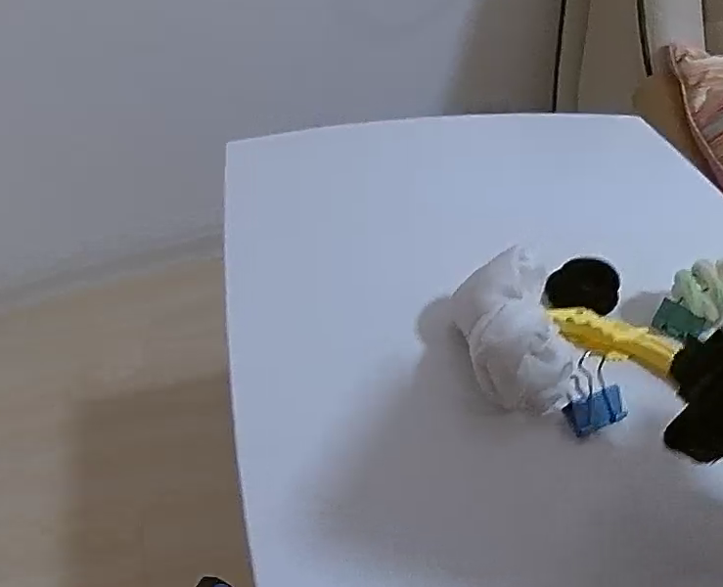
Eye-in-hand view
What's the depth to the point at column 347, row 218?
~355 millimetres
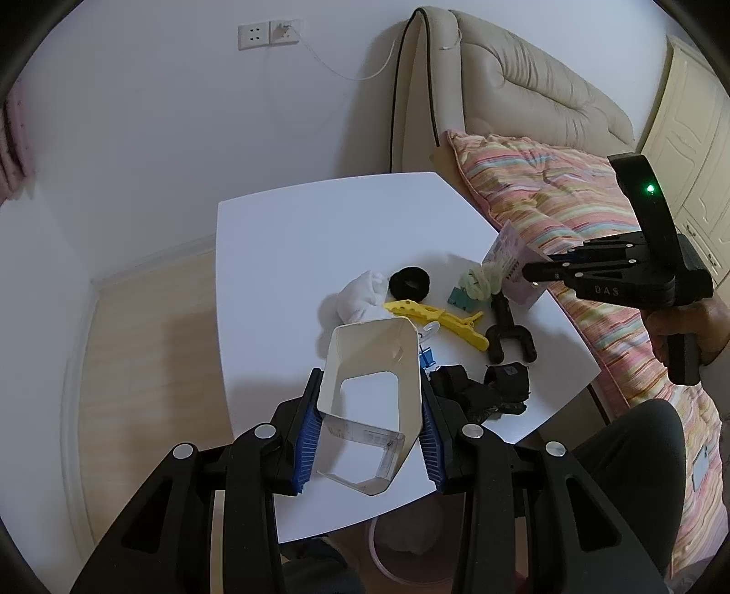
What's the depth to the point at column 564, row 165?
~569 millimetres
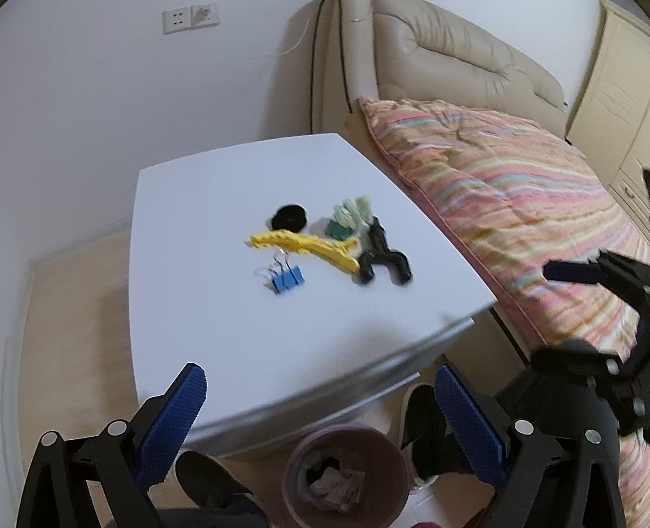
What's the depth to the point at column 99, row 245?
~879 millimetres
